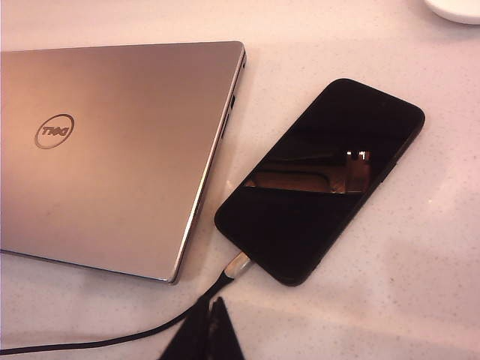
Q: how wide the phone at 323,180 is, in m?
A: 0.080 m
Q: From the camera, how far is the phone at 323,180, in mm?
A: 244 mm
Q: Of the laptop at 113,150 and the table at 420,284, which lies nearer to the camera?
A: the table
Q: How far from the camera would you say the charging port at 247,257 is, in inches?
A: 9.1 in
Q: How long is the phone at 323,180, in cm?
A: 16.3 cm
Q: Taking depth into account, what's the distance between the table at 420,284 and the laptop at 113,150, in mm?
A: 249 mm
